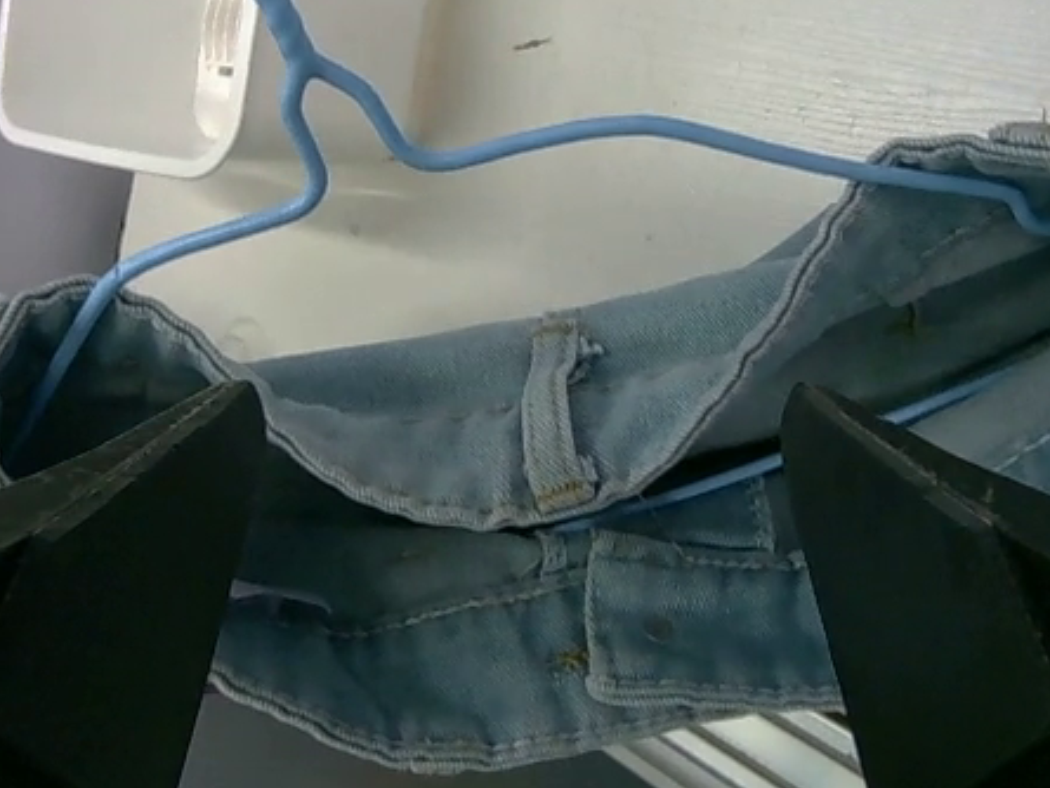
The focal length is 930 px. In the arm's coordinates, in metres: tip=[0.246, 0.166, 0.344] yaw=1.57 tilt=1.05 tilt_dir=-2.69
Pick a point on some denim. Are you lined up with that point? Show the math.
Denim: at (414, 621)
Spot straight below the gripper: (712, 355)
Error right in the image: about -0.063 m
Error up in the image: about -0.065 m
Image right, in the arm's axes = (cos(yaw), sin(yaw)) = (cos(1.57), sin(1.57)) = (0.001, 1.000)
Image up, in the arm's axes = (-sin(yaw), cos(yaw)) = (-1.000, 0.001)
Move = error right * image right + error up * image up = -0.063 * (0.001, 1.000) + (-0.065) * (-1.000, 0.001) = (0.065, -0.063) m
New position = tip + move = (0.246, 0.166) + (0.065, -0.063) = (0.311, 0.103) m
Distance to move = sqrt(0.065^2 + (-0.063)^2) = 0.091 m
Lined up (within 0.02 m)? 0.091 >= 0.02, so no
